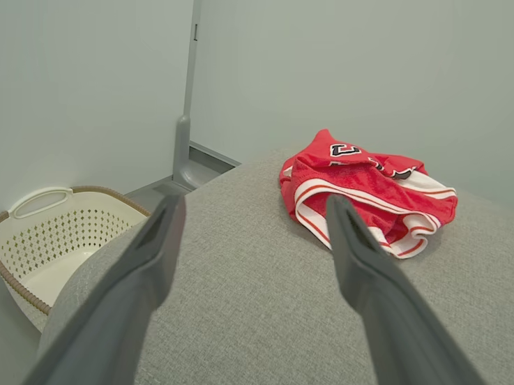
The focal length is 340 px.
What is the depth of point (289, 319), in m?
0.250
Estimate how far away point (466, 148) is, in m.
0.754
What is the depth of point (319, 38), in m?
0.830
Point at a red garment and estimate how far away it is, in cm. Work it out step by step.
Pixel: (404, 204)
Opposite edges: (280, 172), (440, 226)
Size in the image = √((440 - 280)² + (226 - 172)²) = 169 px
True size ≈ 15.4 cm
Distance from the camera = focal length × true size / size in the image = 340 × 15.4 / 169 = 31.0 cm
